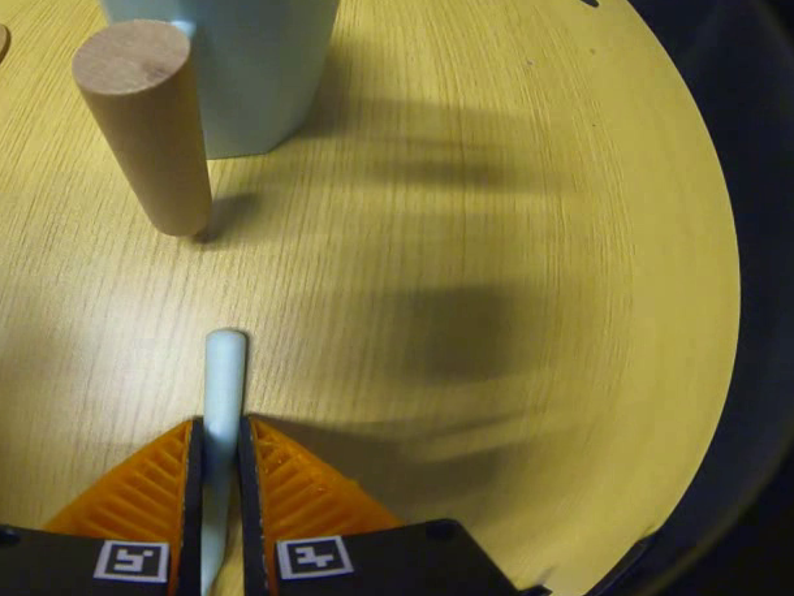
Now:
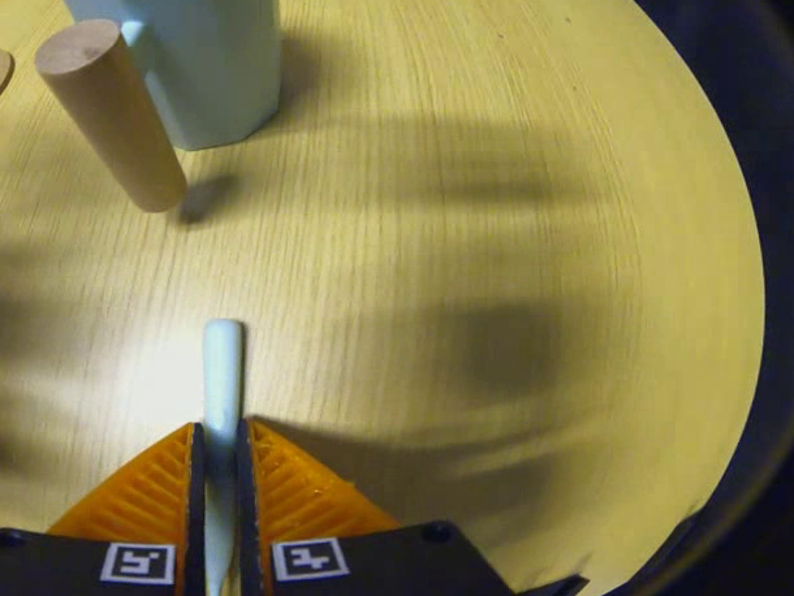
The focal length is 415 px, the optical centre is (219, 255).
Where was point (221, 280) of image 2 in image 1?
[233, 289]
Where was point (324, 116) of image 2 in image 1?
[353, 129]
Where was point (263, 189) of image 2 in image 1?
[287, 205]
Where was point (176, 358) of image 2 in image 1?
[186, 380]
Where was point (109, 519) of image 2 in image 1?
on the gripper
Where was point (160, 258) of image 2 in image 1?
[172, 271]
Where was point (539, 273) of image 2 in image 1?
[545, 306]
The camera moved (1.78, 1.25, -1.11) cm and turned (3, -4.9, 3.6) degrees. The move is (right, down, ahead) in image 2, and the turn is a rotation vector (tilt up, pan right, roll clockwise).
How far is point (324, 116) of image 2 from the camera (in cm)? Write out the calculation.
Same point in image 1: (353, 129)
Lens distortion: too large to triangulate
Depth ≈ 15.7 cm
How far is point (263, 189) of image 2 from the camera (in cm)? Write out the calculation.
Same point in image 1: (287, 205)
Lens distortion: too large to triangulate
Depth ≈ 15.0 cm
